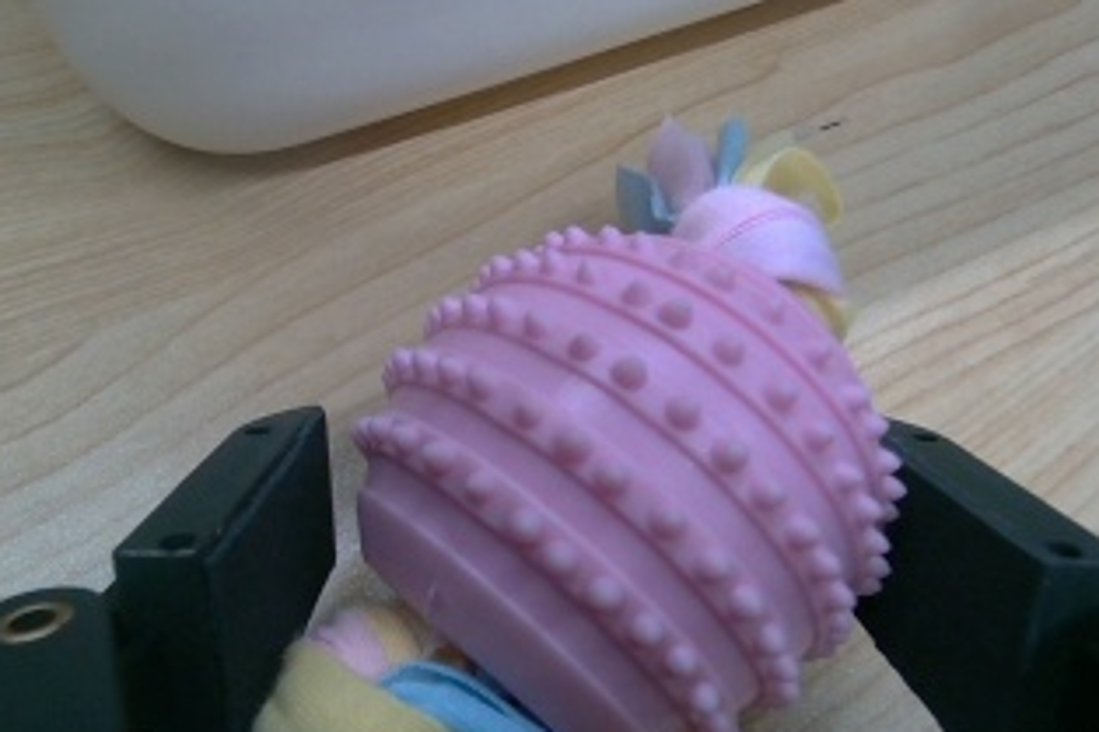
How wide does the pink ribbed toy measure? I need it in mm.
46 mm.
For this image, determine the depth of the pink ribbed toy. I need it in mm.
56 mm.
